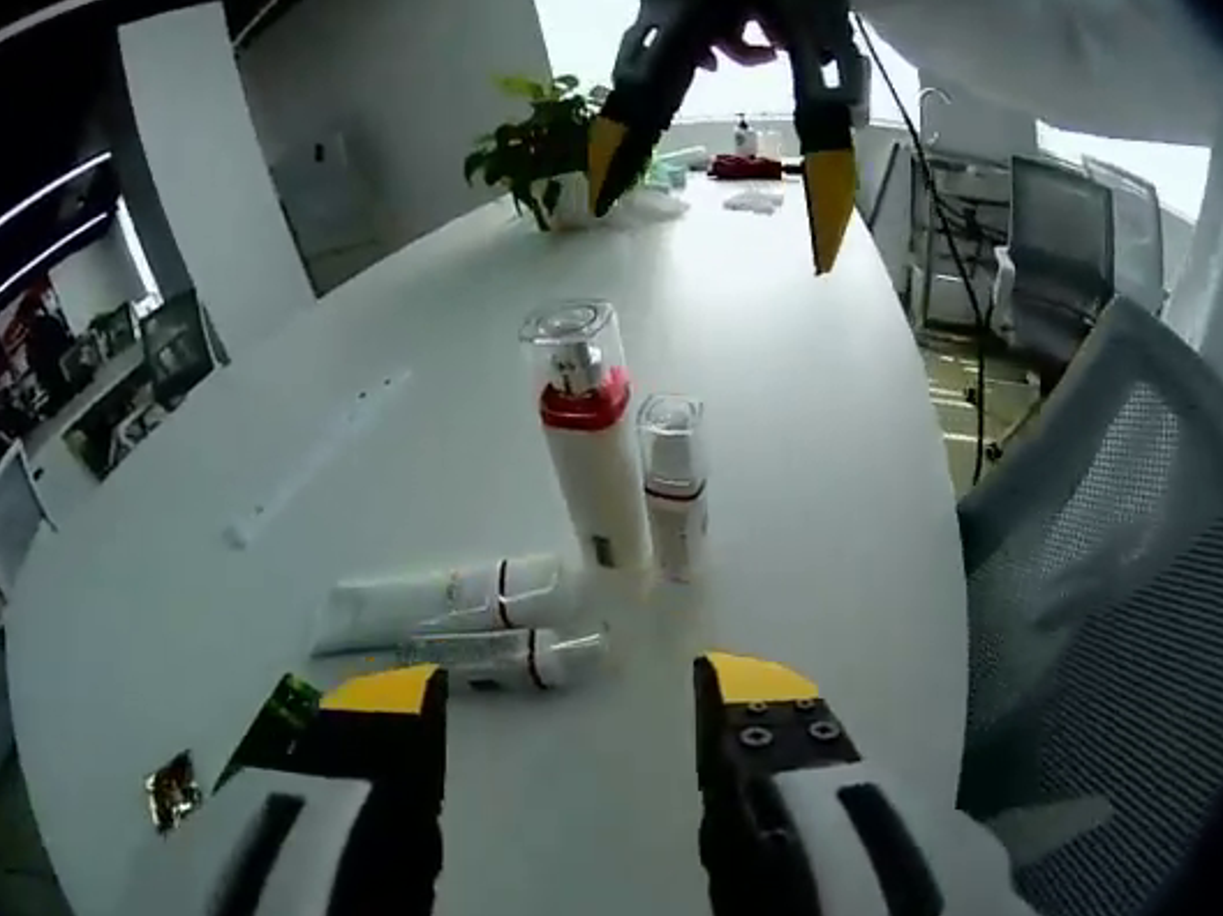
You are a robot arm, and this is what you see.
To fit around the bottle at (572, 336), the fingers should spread 1.5 inches.
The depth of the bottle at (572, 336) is 8.1 inches.
